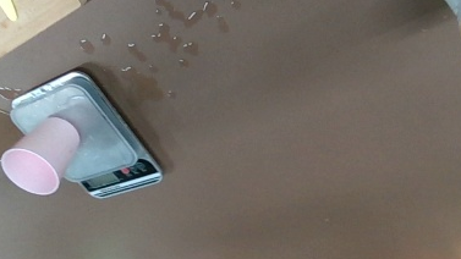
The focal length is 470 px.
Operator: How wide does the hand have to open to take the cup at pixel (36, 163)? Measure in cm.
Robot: ~6.5 cm.
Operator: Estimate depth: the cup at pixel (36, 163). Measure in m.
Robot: ~0.570 m.
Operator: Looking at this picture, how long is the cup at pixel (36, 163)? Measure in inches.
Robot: ~3.9 in.
